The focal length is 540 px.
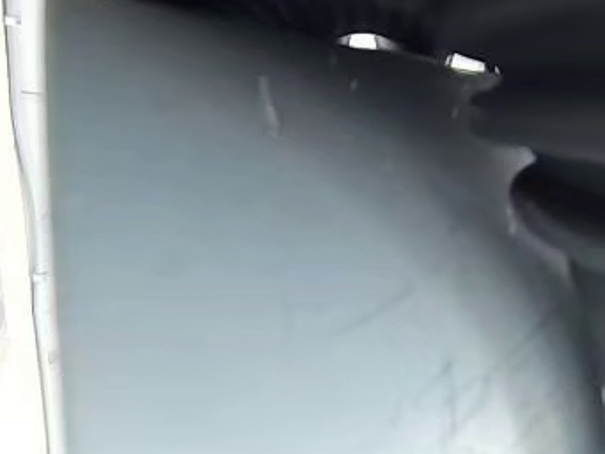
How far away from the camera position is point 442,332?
0.073m

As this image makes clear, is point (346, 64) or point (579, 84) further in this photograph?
point (346, 64)

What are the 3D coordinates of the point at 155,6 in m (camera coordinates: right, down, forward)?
(-0.020, -0.032, 0.083)

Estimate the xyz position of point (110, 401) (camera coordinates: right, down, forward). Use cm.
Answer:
(-2.3, 2.2, 7.3)

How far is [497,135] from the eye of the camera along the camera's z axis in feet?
0.213

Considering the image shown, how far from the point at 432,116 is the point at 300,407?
0.044 m

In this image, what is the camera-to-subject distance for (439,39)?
7.1cm

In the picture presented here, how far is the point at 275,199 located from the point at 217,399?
27 mm

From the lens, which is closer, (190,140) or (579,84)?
(579,84)

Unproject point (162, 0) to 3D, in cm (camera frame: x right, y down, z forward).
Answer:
(-2.0, -3.3, 8.5)

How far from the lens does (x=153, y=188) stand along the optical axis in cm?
7.5

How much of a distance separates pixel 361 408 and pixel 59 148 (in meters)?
0.052

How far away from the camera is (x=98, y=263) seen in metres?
0.076

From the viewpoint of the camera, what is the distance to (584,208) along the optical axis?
0.059 meters

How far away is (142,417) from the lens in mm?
72

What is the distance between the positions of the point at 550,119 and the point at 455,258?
0.024 m

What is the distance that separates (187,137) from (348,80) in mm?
24

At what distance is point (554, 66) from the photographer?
5.7 cm

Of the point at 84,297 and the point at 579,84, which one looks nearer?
the point at 579,84

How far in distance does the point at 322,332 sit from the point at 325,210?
0.054 feet

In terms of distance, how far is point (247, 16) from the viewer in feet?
0.273
